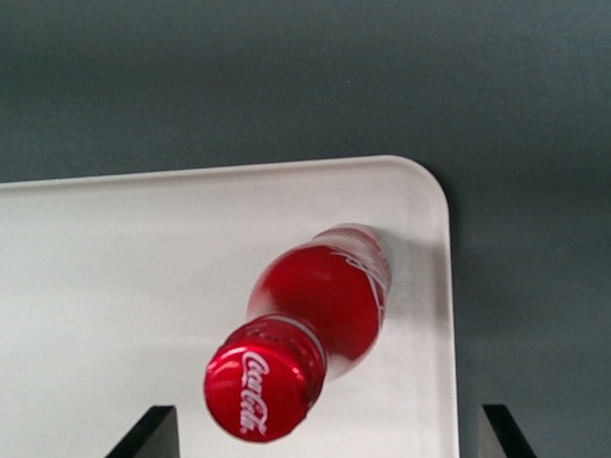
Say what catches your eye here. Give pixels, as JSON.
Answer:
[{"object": "bottle", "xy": [310, 319]}]

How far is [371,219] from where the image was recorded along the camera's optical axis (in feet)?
0.973

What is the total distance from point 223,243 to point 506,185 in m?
0.170

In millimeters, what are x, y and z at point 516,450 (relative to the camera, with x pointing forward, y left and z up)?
(106, -46, -48)

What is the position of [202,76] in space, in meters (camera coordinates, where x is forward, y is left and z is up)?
(0.310, 0.060, 0.090)

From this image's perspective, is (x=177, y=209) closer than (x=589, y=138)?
No

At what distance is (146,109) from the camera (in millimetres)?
318

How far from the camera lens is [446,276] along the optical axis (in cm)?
28.8

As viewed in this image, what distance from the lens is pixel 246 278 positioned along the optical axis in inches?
12.36

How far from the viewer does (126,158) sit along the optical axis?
323mm

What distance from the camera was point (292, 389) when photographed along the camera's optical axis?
13.9 centimetres

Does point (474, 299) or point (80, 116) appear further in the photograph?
point (80, 116)

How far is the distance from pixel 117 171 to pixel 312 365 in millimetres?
228

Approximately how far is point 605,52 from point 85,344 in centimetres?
35.6

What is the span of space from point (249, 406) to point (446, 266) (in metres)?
0.178

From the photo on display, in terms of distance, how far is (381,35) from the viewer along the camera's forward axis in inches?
11.36

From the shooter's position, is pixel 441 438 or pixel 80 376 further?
pixel 80 376

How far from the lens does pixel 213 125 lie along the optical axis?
0.311m
